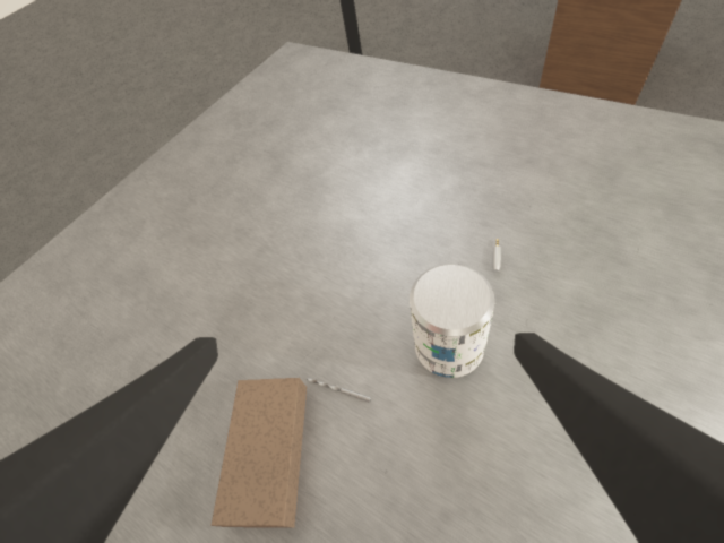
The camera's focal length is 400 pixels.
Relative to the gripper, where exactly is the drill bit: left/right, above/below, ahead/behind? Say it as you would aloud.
One inch left, seven inches down, ten inches forward.
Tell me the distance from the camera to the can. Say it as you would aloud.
Fourteen inches.
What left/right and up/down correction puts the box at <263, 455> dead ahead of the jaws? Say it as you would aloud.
Four inches left, eight inches down.
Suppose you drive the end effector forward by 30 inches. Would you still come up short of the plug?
No.
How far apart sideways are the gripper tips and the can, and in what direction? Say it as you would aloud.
Three inches right.
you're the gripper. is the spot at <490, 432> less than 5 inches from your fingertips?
No.
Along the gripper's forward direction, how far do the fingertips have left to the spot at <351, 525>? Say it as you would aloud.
Seven inches.
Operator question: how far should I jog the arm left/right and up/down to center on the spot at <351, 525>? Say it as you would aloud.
Zero inches left, ten inches down.
